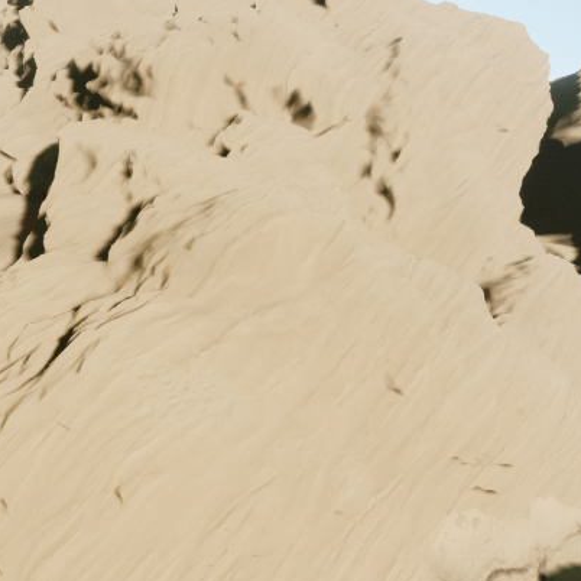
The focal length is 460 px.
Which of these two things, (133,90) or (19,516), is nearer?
(19,516)

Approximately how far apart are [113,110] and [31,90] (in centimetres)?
1030

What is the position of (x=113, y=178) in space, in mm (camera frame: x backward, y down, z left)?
(-29521, -6749, 10905)

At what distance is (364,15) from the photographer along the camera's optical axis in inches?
1622

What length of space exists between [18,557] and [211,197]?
17467mm

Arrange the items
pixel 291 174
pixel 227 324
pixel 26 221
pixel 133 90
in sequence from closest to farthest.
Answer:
pixel 227 324, pixel 291 174, pixel 26 221, pixel 133 90

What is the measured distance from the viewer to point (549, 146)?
46968 millimetres

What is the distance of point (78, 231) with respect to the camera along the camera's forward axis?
25906 millimetres

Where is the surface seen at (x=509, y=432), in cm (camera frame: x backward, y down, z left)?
(-3015, 967, -1476)

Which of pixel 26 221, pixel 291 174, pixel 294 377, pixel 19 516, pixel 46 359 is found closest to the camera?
pixel 19 516

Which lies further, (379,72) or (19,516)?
(379,72)

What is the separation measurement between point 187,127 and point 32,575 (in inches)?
1242

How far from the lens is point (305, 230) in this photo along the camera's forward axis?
24.5 meters

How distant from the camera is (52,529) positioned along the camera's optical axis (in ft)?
47.8

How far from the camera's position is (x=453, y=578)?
2765 cm

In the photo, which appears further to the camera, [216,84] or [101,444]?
[216,84]

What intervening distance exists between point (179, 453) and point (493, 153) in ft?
135

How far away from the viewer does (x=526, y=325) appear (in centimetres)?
3491

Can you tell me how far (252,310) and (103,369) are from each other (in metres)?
7.29

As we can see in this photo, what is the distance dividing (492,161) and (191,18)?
94.5ft

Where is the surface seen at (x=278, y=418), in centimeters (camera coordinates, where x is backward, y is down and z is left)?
(-1948, 557, 52)

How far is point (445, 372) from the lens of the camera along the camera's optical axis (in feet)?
87.8

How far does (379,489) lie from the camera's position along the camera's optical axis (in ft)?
78.8
